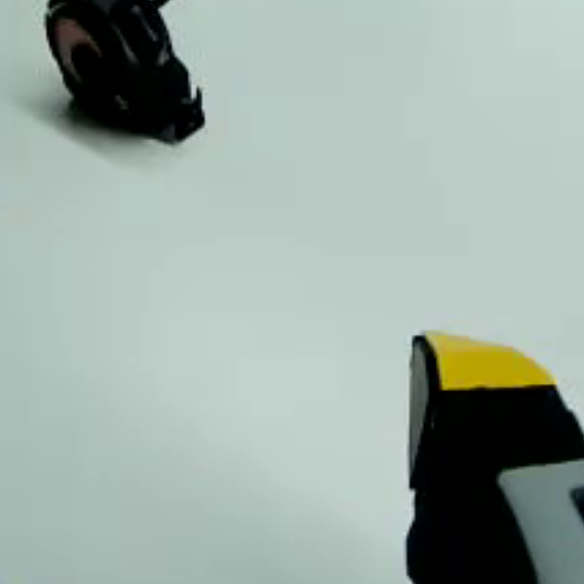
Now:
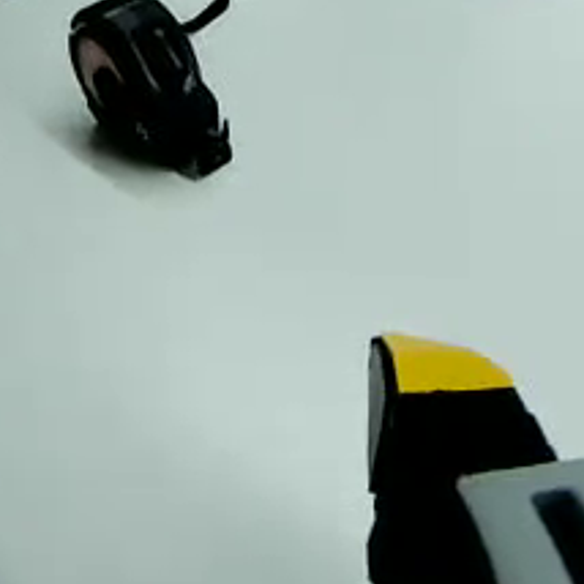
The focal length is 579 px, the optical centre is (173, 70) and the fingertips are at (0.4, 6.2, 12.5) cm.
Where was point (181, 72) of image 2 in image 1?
[156, 45]
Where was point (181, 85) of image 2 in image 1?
[156, 58]
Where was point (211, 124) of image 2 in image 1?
[184, 93]
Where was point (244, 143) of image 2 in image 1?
[213, 112]
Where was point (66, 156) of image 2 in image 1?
[45, 130]
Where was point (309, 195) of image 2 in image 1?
[279, 157]
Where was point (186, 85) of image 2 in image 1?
[160, 58]
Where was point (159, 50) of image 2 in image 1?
[136, 26]
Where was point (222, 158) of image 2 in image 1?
[195, 124]
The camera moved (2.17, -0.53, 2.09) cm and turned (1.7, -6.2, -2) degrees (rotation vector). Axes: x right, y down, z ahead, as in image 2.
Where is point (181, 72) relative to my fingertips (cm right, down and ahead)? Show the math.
Match in image 1: (156, 45)
Lens distortion: small
Corrected for the turn = (156, 45) rotated by (-1.7, 6.2, 2) degrees = (219, 63)
Disparity in x = 219 - 181 = 38 px
Pixels from centre = 219 - 173 = 46 px
Depth = (focal length * move right - pixels from centre * move ahead) / disparity = (579 * 2.17 - 46 * 2.09) / 38 = (1256.43 - 96.14) / 38 = 1160.29 / 38 = 30.5 cm
Right of the camera = (x - centre x) * depth / focal length = (181 - 173) * 30.5 / 579 = 0.4 cm
Down from the camera = (y - centre y) * depth / focal length = (72 - 70) * 30.5 / 579 = 0.1 cm
From the fingertips = (right, down, depth) - fingertips = (0.4, 0.1, 30.5) - (0.4, 6.2, 12.5) = (0.0, -6.1, 18.0) cm
If I closed now, would that point be between the fingertips? no
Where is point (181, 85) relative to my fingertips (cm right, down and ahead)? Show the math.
Match in image 1: (156, 58)
Lens distortion: small
Corrected for the turn = (156, 58) rotated by (-1.7, 6.2, 2) degrees = (219, 76)
Disparity in x = 219 - 181 = 38 px
Pixels from centre = 219 - 173 = 46 px
Depth = (focal length * move right - pixels from centre * move ahead) / disparity = (579 * 2.17 - 46 * 2.09) / 38 = (1256.43 - 96.14) / 38 = 1160.29 / 38 = 30.5 cm
Right of the camera = (x - centre x) * depth / focal length = (181 - 173) * 30.5 / 579 = 0.4 cm
Down from the camera = (y - centre y) * depth / focal length = (85 - 70) * 30.5 / 579 = 0.8 cm
From the fingertips = (right, down, depth) - fingertips = (0.4, 0.8, 30.5) - (0.4, 6.2, 12.5) = (0.0, -5.4, 18.0) cm
If I closed now, would that point be between the fingertips? no
